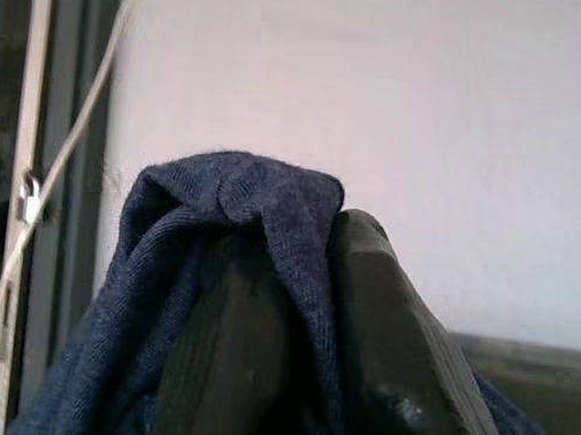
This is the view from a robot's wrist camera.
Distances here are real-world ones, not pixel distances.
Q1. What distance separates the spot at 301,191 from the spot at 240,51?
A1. 557 mm

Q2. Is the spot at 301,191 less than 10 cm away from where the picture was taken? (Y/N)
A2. Y

